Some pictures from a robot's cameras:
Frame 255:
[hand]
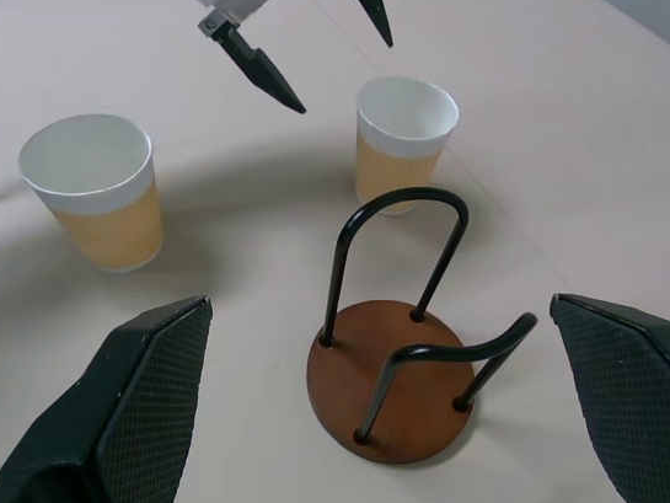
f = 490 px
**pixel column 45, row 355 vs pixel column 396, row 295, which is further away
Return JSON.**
{"estimate": "pixel column 396, row 295"}

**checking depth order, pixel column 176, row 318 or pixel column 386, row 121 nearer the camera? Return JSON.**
{"estimate": "pixel column 176, row 318"}

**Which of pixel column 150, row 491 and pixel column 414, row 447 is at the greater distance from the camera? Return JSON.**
{"estimate": "pixel column 414, row 447"}

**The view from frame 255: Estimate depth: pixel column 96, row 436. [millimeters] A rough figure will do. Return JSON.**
{"estimate_mm": 58}

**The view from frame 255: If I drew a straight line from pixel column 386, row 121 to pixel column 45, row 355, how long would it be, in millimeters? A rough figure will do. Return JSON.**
{"estimate_mm": 278}

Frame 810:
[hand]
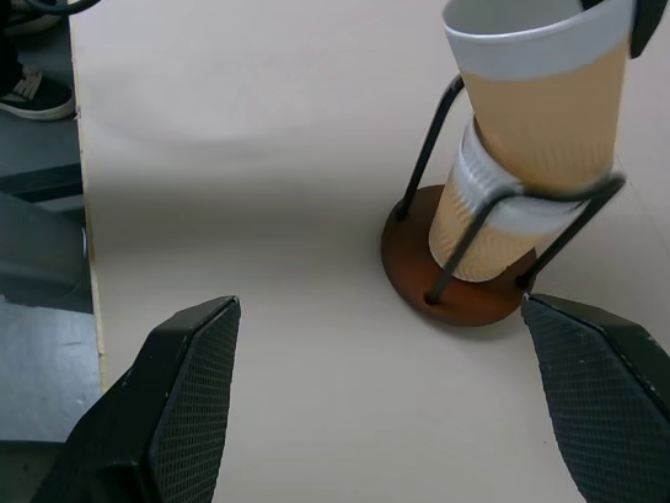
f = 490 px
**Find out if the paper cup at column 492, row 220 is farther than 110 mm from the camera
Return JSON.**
{"estimate": true}

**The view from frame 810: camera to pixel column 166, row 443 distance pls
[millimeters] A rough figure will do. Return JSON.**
{"estimate_mm": 61}

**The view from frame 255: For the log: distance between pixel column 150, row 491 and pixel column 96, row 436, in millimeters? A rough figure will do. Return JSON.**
{"estimate_mm": 17}

